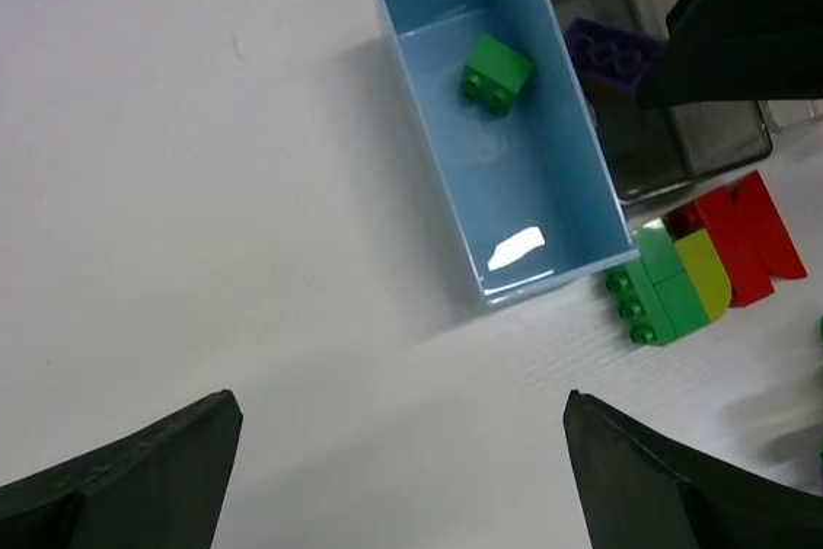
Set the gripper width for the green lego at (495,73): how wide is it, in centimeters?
3.1
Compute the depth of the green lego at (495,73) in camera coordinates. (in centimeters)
29.2
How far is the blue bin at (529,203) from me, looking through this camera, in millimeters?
325
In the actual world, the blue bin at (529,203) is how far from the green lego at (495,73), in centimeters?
7.2
